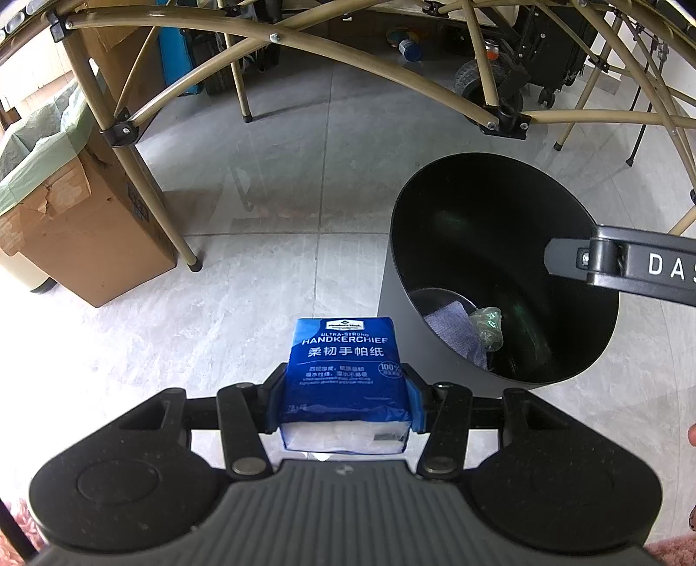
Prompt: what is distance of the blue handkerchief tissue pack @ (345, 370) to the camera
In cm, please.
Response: ~12.4 centimeters

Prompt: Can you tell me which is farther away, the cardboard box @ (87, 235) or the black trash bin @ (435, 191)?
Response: the cardboard box

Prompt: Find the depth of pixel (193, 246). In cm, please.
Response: ~55.7 centimeters

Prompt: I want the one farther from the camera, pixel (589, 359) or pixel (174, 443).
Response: pixel (589, 359)

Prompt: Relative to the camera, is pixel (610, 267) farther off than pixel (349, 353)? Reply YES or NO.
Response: NO

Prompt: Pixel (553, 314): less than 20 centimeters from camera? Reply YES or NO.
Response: NO

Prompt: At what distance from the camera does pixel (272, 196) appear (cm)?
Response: ~60.2 centimeters

